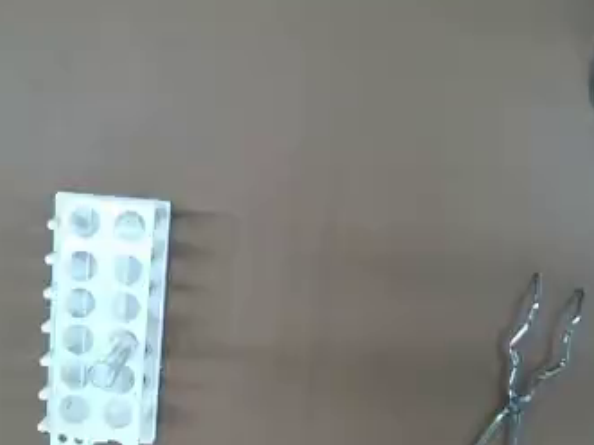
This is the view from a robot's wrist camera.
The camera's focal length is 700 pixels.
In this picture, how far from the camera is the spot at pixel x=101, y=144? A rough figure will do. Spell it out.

sixty centimetres

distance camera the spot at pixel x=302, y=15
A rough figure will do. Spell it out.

sixty centimetres

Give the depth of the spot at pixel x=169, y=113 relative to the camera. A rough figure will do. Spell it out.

sixty centimetres

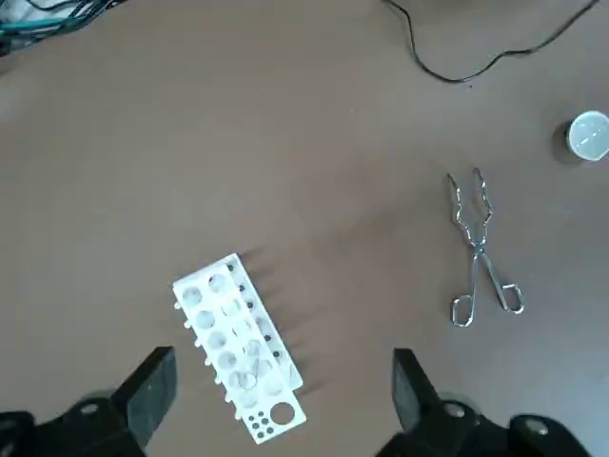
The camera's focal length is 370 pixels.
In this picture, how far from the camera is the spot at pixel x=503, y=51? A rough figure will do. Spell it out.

fifty-two centimetres

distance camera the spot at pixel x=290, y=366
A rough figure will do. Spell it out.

fifty-three centimetres

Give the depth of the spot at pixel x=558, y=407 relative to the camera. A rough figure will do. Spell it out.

fifty-eight centimetres

